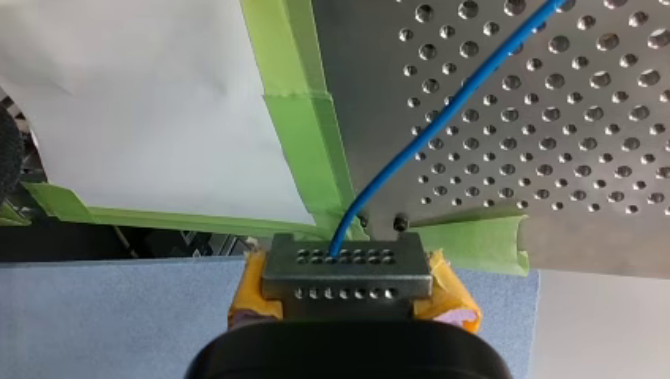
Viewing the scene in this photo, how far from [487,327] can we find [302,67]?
11.40 inches

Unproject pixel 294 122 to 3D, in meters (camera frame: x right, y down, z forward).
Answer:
(-0.027, -0.051, 0.302)

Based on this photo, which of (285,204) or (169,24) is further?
(285,204)

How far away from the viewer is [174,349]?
0.49 m

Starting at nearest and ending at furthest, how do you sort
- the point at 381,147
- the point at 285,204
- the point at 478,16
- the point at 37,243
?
1. the point at 478,16
2. the point at 381,147
3. the point at 285,204
4. the point at 37,243

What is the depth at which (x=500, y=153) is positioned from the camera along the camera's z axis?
0.915ft

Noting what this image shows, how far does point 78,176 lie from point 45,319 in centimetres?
16.7

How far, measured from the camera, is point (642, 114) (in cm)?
24.0

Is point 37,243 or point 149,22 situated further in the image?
point 37,243

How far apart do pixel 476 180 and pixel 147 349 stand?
1.246ft

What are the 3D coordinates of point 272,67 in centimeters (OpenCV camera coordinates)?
(-3.7, -7.8, 27.4)

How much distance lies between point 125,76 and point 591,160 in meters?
0.29

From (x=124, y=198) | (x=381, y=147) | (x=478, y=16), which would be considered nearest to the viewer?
(x=478, y=16)

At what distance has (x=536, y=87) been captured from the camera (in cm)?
24.2

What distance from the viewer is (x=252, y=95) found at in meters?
0.29

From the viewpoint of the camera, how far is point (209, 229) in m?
0.43

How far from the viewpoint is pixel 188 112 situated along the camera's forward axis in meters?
0.32

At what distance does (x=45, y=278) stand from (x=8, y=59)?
0.671 feet

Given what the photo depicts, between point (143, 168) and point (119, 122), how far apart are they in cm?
4.7

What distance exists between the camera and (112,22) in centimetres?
28.7

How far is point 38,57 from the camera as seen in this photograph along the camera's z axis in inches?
13.37

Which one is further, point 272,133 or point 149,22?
point 272,133

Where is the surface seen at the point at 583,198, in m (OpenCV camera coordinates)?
(0.149, -0.003, 0.288)
